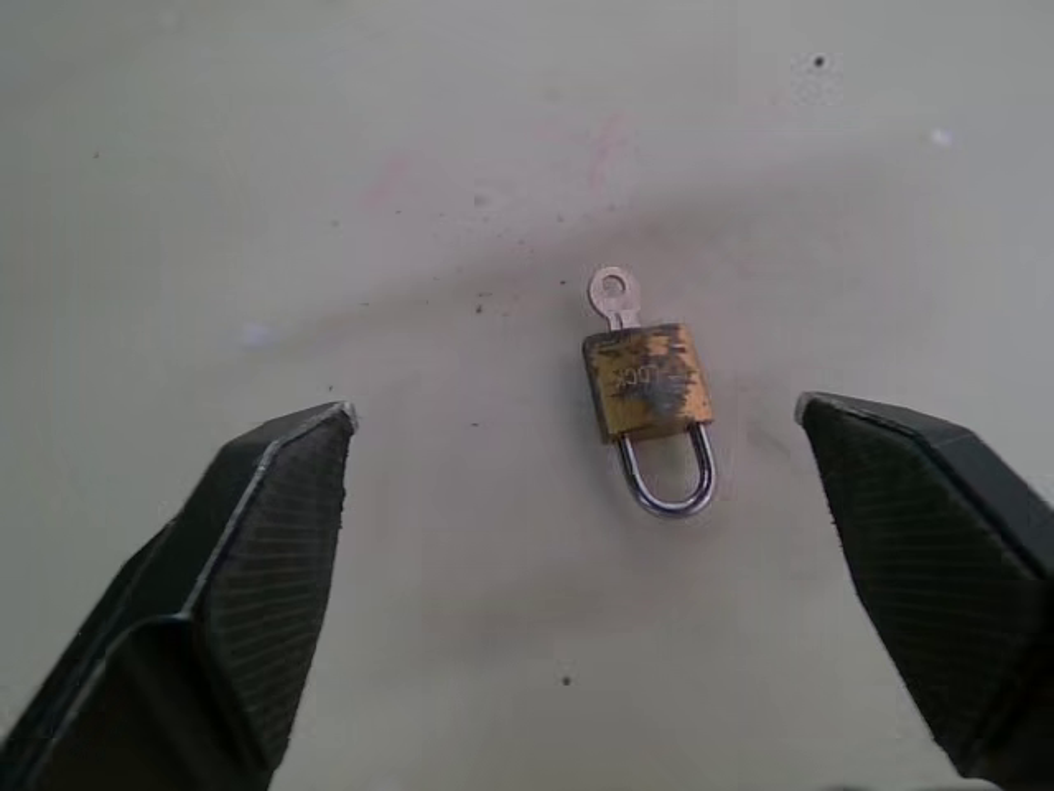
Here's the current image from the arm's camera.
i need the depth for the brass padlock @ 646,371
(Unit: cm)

Looks like 13.8 cm.

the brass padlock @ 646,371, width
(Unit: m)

About 0.023 m.

